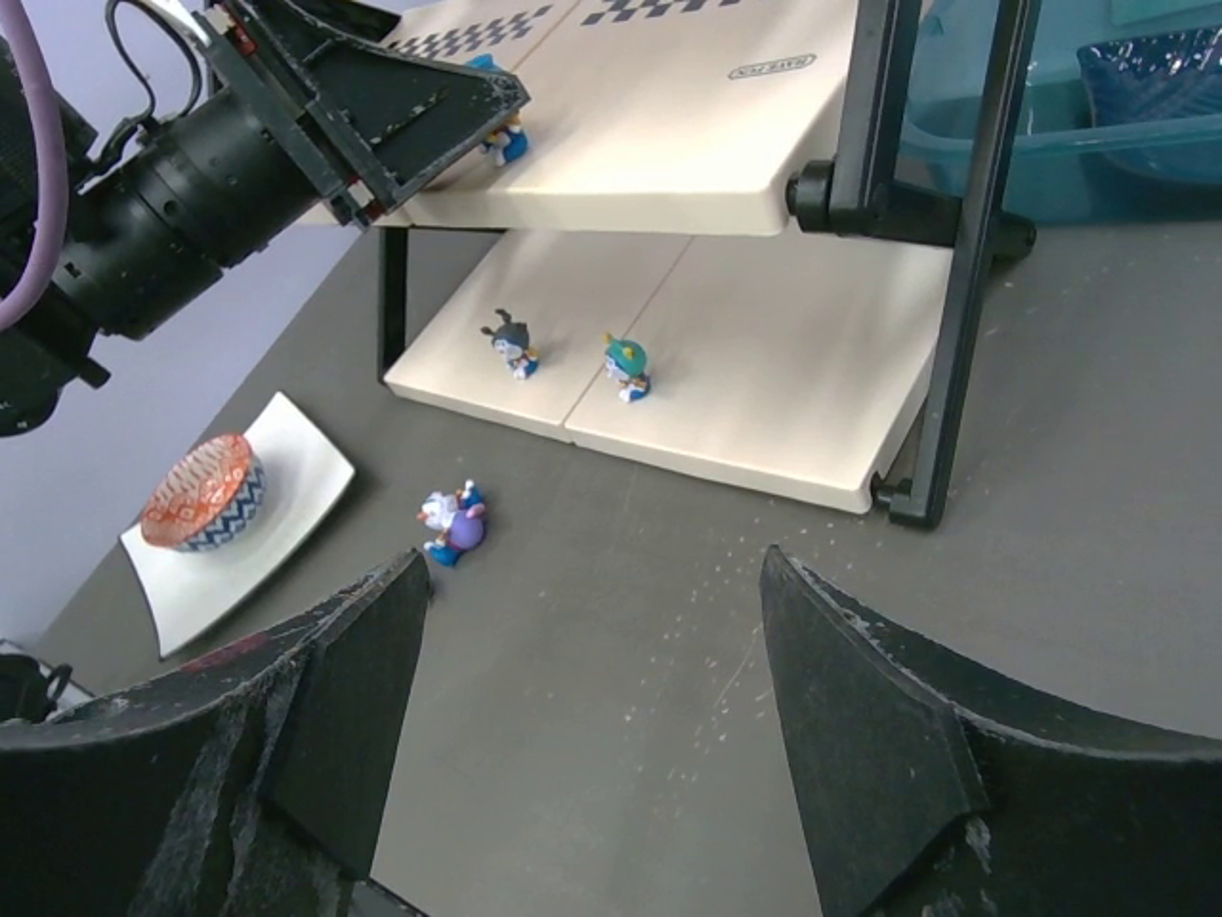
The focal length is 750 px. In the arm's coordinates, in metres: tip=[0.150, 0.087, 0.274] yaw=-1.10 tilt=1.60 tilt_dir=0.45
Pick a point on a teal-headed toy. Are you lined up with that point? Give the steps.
Teal-headed toy: at (625, 362)
Where the gripper would land if lowered straight down: (845, 874)
Gap right in the image ≈ -0.069 m
Gap up in the image ≈ 0.305 m
Image right, in the arm's axes = (cos(yaw), sin(yaw)) = (cos(-1.10), sin(-1.10)) = (0.454, -0.891)
Image up, in the arm's axes = (-sin(yaw), cos(yaw)) = (0.891, 0.454)
Move = gap right × image right + gap up × image up = -0.069 × (0.454, -0.891) + 0.305 × (0.891, 0.454) = (0.240, 0.200) m
Target = tip + move = (0.150, 0.087) + (0.240, 0.200) = (0.390, 0.287) m
Distance to move = √(0.240² + 0.200²) = 0.312 m
Lined up (within 0.02 m)? 0.312 ≥ 0.02, so no
